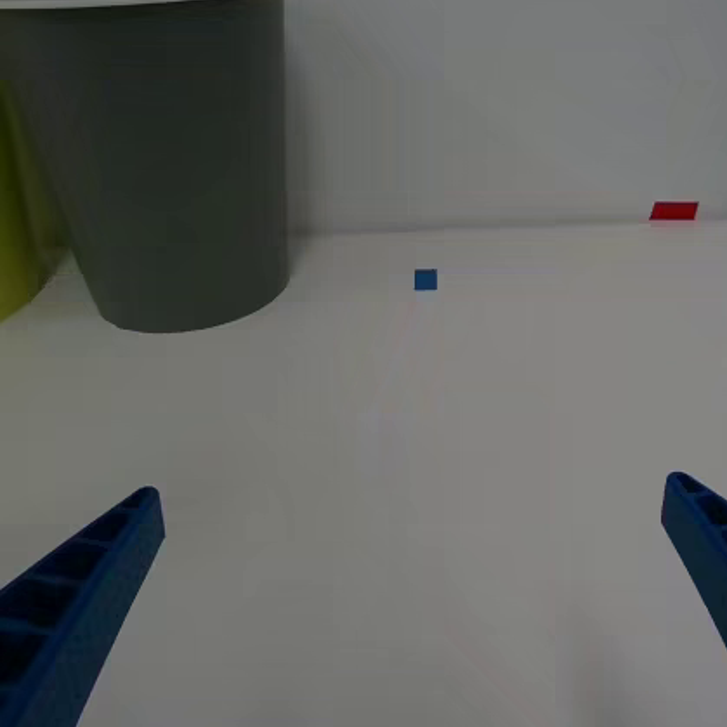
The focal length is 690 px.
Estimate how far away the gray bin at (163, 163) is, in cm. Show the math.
Real size ≈ 16.8 cm
Edge pixels: (37, 159), (285, 154)
Apparent size = √((285 − 37)² + (159 − 154)²) = 248 px
Distance from the camera = focal length × real size / apparent size = 690 × 16.8 / 248 = 46.7 cm
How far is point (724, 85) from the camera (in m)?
0.61
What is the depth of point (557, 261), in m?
0.60
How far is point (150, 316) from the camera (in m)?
0.50
